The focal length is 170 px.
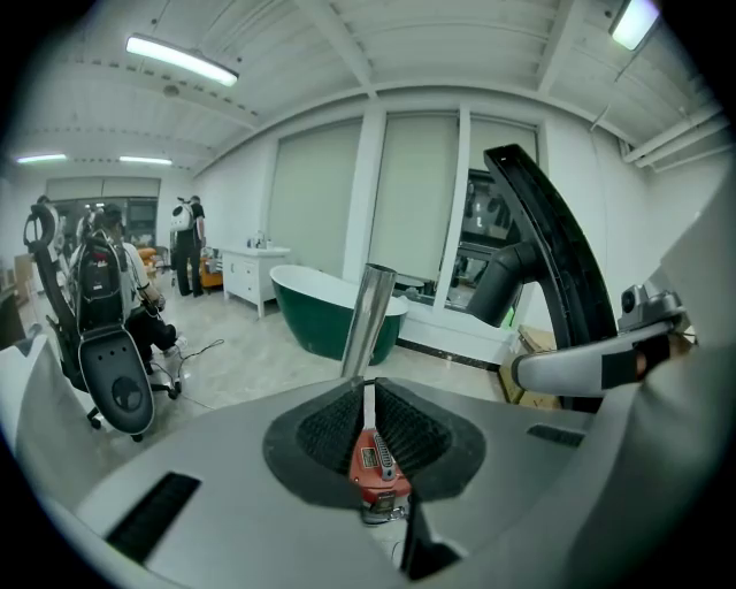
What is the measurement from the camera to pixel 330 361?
1.36 meters

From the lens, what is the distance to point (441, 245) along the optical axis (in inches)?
62.24

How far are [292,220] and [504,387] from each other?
116.23 inches

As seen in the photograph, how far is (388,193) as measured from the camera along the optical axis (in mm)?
1672

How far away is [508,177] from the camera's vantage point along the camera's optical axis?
12.3 cm

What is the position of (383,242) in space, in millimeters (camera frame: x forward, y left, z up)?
(1790, -137, 524)

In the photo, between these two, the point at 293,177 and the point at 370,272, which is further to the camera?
the point at 293,177

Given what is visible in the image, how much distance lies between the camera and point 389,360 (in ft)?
4.88

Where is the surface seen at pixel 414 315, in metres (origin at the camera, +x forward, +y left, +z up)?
(1.629, -0.422, -0.230)

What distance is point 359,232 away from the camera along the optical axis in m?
1.70

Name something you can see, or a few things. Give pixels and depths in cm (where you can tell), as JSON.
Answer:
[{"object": "nozzle", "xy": [547, 242]}, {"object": "wand", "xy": [370, 316], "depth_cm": 15.8}, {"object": "green bathtub", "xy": [328, 311], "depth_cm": 120.6}]

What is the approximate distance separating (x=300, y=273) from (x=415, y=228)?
1245 mm

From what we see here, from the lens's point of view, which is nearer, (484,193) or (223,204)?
(484,193)

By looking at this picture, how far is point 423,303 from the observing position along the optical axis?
1.83 m

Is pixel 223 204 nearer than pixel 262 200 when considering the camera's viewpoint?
No

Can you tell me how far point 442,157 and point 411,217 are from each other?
2.323 ft

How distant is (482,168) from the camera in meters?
1.30

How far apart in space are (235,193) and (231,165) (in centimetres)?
69.0
